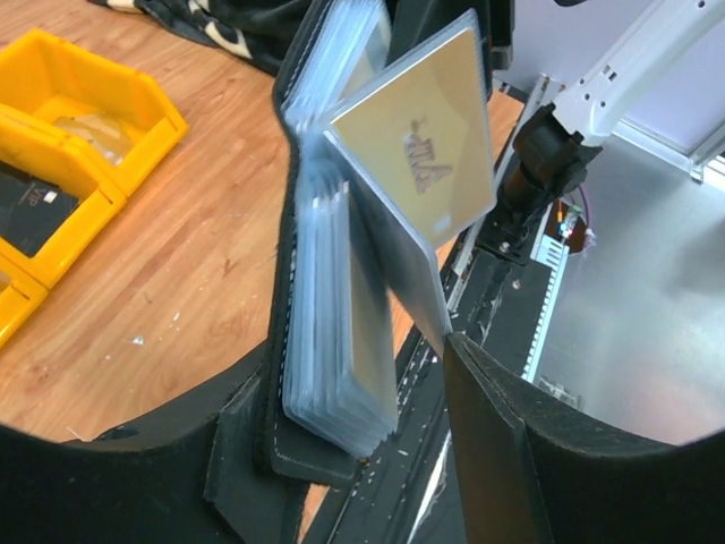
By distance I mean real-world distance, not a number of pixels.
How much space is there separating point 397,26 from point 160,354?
39.4 cm

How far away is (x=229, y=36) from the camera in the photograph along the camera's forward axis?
2.221 ft

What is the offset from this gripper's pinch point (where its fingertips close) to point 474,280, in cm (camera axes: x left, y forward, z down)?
(-13.2, 43.7, -1.0)

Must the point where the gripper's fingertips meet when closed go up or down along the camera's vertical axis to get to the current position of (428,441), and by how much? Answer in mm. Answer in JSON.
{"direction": "down", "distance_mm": 146}

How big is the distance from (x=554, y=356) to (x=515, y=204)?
0.197m

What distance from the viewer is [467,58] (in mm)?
146

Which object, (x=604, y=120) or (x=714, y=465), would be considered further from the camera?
(x=604, y=120)

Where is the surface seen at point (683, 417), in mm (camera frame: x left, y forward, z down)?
(-371, 551, 168)

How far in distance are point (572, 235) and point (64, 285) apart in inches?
23.95

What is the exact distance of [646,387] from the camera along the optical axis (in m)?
0.561

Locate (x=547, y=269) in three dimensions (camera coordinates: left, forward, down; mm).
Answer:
(-236, 618, -4)

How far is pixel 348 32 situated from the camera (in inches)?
5.70

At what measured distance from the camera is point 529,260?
61.8cm

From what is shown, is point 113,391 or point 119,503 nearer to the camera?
point 119,503

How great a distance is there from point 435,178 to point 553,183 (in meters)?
0.436

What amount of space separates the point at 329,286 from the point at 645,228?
0.723m

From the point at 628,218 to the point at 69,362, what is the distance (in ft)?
2.365

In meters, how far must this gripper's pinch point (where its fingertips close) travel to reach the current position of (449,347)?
0.030

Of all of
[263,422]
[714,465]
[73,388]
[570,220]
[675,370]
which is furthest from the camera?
[570,220]

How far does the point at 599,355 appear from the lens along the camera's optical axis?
0.569 metres

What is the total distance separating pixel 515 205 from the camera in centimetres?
62.5

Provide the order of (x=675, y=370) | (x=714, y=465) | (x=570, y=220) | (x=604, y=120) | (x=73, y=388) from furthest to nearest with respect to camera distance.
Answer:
(x=570, y=220)
(x=675, y=370)
(x=604, y=120)
(x=73, y=388)
(x=714, y=465)

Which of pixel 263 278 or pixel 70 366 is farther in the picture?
pixel 263 278

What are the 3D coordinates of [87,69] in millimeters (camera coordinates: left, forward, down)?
(303, 541, -223)

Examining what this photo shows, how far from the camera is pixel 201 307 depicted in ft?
1.626

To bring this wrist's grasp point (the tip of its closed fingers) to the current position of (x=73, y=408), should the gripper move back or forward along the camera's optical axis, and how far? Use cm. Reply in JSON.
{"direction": "forward", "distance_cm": 27.5}

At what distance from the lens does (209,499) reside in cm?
7.4
